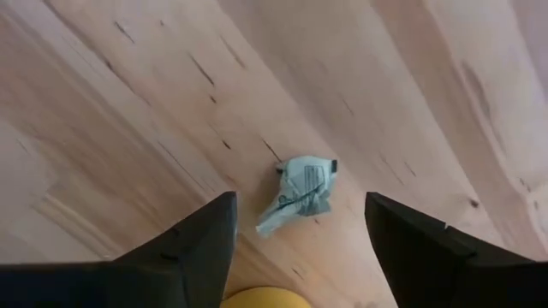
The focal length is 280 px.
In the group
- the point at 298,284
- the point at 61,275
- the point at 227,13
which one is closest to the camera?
the point at 61,275

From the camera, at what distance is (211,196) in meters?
0.123

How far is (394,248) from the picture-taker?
0.084 m

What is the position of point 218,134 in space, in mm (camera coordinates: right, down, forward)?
(-24, -8, 113)

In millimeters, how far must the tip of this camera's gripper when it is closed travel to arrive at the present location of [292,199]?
9

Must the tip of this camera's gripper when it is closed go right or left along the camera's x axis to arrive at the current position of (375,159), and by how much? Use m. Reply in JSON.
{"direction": "right", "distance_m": 0.033}

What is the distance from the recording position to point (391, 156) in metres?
0.124

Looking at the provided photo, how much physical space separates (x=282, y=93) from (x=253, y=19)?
28mm

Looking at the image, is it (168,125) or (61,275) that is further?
(168,125)

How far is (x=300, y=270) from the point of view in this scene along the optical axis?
0.145 meters

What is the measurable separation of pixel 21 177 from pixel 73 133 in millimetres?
30

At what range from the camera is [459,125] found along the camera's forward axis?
12.2 cm

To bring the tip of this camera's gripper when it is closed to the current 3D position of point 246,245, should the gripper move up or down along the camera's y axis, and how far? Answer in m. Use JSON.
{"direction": "down", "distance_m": 0.026}

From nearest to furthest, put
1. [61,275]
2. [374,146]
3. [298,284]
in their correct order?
[61,275] → [374,146] → [298,284]

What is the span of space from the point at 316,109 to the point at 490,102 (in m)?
0.076

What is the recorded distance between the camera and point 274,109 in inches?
4.37

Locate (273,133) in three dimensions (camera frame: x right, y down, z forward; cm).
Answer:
(-0.2, -0.9, 11.5)

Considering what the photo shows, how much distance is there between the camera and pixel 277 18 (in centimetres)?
9.8

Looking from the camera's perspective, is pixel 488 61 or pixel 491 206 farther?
pixel 491 206

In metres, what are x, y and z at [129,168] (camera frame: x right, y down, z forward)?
(-0.062, 0.006, 0.115)

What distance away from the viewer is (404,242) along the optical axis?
79 millimetres

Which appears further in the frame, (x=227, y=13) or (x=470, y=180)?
(x=470, y=180)

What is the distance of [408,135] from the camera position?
0.397 ft

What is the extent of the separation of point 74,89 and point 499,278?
13.4 cm

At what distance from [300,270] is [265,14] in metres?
0.121

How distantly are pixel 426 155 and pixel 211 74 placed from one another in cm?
10.0

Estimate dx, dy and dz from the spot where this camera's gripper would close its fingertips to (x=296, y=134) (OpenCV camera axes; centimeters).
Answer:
(-0.3, -2.7, 0.7)
